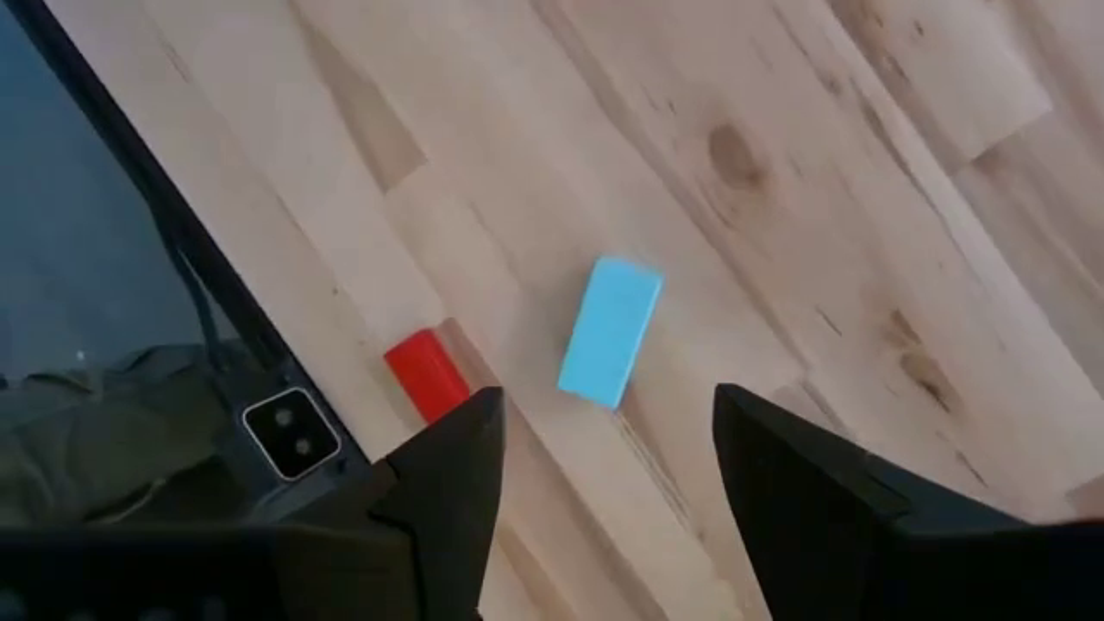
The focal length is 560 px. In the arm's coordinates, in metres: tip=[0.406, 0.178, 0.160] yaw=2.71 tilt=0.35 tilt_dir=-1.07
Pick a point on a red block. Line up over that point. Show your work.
Red block: at (420, 361)
Spot straight below the gripper: (684, 300)
Offset right in the picture ~ -0.129 m
Offset up in the picture ~ -0.033 m
Picture right, in the arm's axes = (cos(yaw), sin(yaw)) = (cos(2.71), sin(2.71)) = (-0.908, 0.418)
Picture up, in the arm's axes = (-sin(yaw), cos(yaw)) = (-0.418, -0.908)
Move = offset right * picture right + offset up * picture up = -0.129 * (-0.908, 0.418) + (-0.033) * (-0.418, -0.908) = (0.131, -0.024) m
Goal = tip + move = (0.406, 0.178) + (0.131, -0.024) = (0.537, 0.154) m
Distance to move = sqrt(0.131**2 + (-0.024)**2) = 0.133 m
Lined up to begin with (within 0.02 m)? 0.133 >= 0.02, so no
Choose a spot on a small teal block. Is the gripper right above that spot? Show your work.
Small teal block: at (623, 290)
Spot straight below the gripper: (684, 300)
Offset right in the picture ~ -0.023 m
Offset up in the picture ~ 0.008 m
Picture right, in the arm's axes = (cos(yaw), sin(yaw)) = (cos(2.71), sin(2.71)) = (-0.908, 0.418)
Picture up, in the arm's axes = (-sin(yaw), cos(yaw)) = (-0.418, -0.908)
Move = offset right * picture right + offset up * picture up = -0.023 * (-0.908, 0.418) + 0.008 * (-0.418, -0.908) = (0.018, -0.017) m
Goal = tip + move = (0.406, 0.178) + (0.018, -0.017) = (0.424, 0.161) m
Distance to move = sqrt(0.018**2 + (-0.017)**2) = 0.025 m
Lined up (within 0.02 m)? 0.025 >= 0.02, so no
